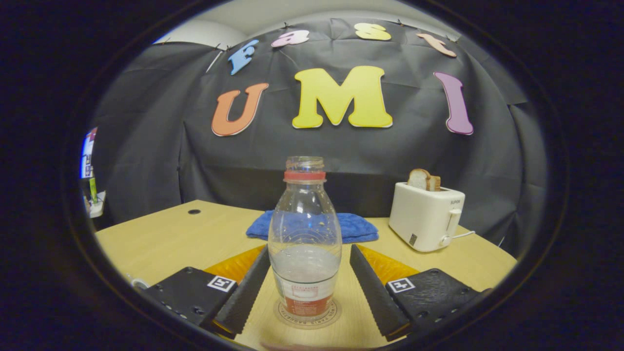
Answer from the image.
How far away does pixel 400,265 sit from the point where this was shot?
Answer: 0.091 m
how far away is pixel 251,94 from the camera in this shot
Answer: 0.639 m
How much farther into the scene does pixel 442,178 lie than pixel 337,254?
Answer: 0.316 m
I'd like the distance from the camera to pixel 293,178.
Answer: 0.115 m
Less than 0.6 m from the camera: is that where pixel 372,108 is?
Answer: yes
How far into the scene is pixel 334,187, counting from the camera?
Answer: 0.551 m
distance pixel 293,178 and pixel 251,94
Answer: 0.771 m
